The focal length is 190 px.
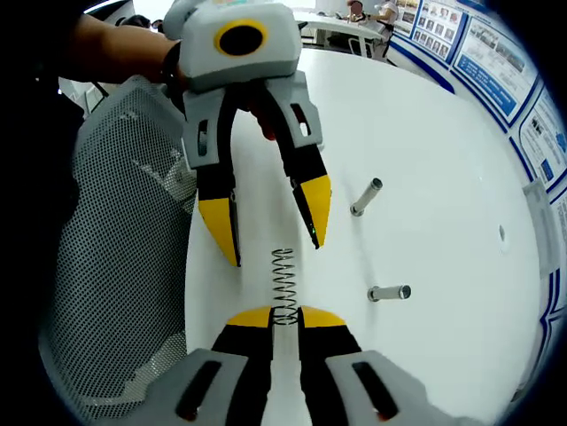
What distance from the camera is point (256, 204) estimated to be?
207mm

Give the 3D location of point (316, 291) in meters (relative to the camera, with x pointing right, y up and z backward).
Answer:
(0.029, -0.071, -0.172)

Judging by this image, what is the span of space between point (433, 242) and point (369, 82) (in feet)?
1.33

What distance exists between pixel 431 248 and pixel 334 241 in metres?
0.14

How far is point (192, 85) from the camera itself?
8.9 cm

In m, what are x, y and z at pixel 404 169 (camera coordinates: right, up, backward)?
(0.177, 0.074, -0.235)

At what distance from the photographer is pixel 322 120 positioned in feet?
0.88

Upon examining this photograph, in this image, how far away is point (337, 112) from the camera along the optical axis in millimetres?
279

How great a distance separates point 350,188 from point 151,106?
27.4 cm

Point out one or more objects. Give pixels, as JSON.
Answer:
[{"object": "mesh-backed office chair", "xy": [125, 223]}]

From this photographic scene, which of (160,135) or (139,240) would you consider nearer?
(139,240)

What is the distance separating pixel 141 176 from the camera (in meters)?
0.16

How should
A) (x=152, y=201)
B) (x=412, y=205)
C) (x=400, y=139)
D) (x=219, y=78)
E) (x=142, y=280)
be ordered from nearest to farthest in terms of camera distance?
(x=219, y=78) → (x=142, y=280) → (x=152, y=201) → (x=412, y=205) → (x=400, y=139)

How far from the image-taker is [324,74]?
347 millimetres

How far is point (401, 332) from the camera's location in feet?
0.50

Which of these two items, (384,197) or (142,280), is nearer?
(142,280)

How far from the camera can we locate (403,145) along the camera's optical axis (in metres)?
0.26
